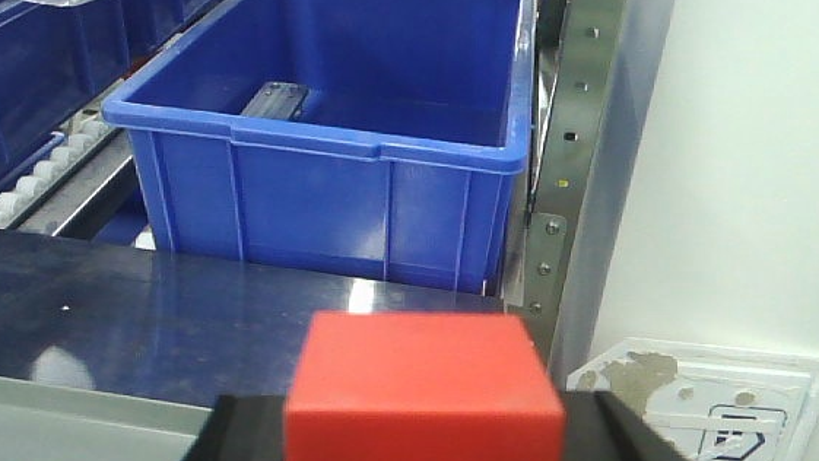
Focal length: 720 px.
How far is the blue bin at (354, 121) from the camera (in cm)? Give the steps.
Real span ≈ 35.3 cm
Endpoints: (118, 90), (529, 145)
Apparent span = √((529 − 118)² + (145 − 90)²) = 415 px
Distance from the camera = focal length × real span / apparent span = 720 × 35.3 / 415 = 61.2 cm
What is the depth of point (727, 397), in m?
0.895
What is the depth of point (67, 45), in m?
0.858
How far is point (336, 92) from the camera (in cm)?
103.6
